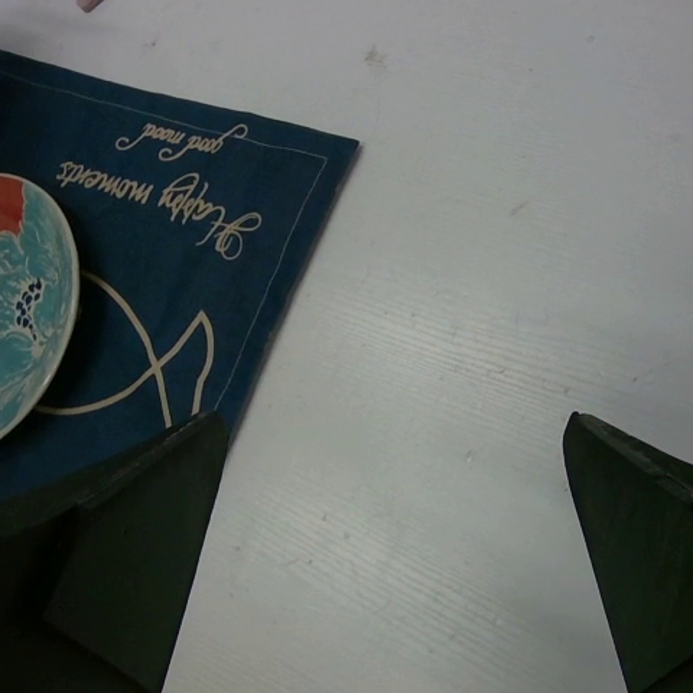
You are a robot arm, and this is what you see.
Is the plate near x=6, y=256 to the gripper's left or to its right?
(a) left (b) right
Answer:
(a)
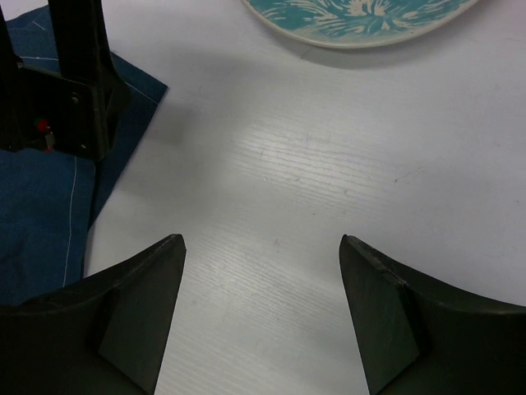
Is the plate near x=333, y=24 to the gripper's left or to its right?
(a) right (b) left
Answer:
(a)
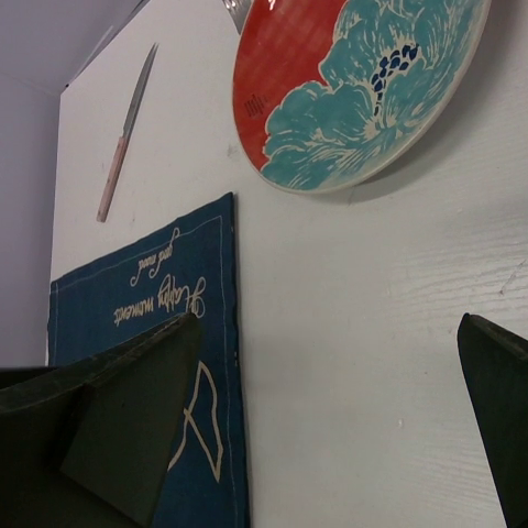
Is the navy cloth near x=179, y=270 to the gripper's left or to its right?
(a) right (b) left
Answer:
(b)
